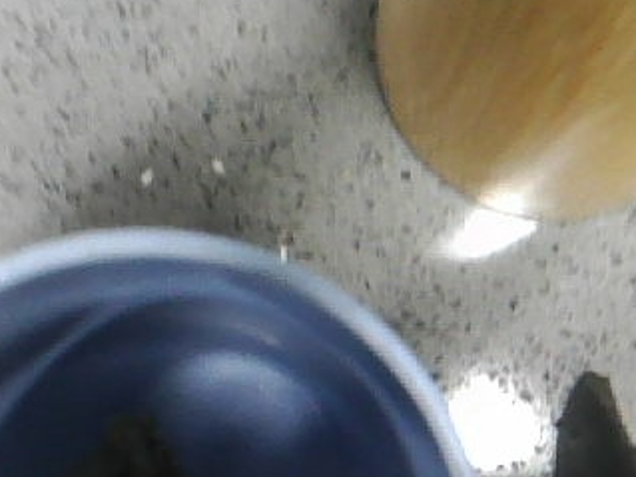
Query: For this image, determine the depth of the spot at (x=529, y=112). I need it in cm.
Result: 14.1
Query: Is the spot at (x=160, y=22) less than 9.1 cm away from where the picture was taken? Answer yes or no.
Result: No.
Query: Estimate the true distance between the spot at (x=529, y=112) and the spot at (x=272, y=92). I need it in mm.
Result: 89
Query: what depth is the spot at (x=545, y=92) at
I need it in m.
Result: 0.131
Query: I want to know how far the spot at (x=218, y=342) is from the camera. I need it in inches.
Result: 7.4
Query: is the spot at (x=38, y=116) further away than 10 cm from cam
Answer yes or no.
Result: Yes.
